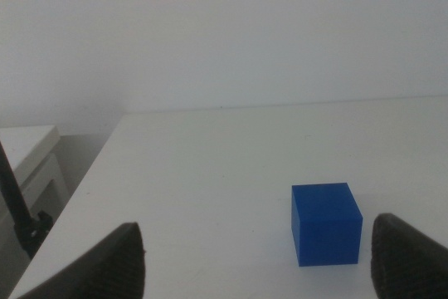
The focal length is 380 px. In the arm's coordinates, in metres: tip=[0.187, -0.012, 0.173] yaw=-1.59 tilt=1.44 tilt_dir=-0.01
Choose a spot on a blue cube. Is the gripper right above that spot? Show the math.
Blue cube: pixel (325, 223)
Going straight down, the gripper lands: below the picture
Offset right in the picture ~ 0.052 m
Offset up in the picture ~ 0.140 m
Picture right, in the arm's axes = (cos(yaw), sin(yaw)) = (cos(-1.59), sin(-1.59)) = (-0.019, -1.000)
Picture up, in the arm's axes = (-sin(yaw), cos(yaw)) = (1.000, -0.019)
Move = offset right * picture right + offset up * picture up = 0.052 * (-0.019, -1.000) + 0.140 * (1.000, -0.019) = (0.139, -0.055) m
Goal = tip + move = (0.187, -0.012) + (0.139, -0.055) = (0.326, -0.067) m
Length of the move = sqrt(0.139**2 + (-0.055)**2) = 0.149 m
Lined up (within 0.02 m)? 0.149 >= 0.02, so no
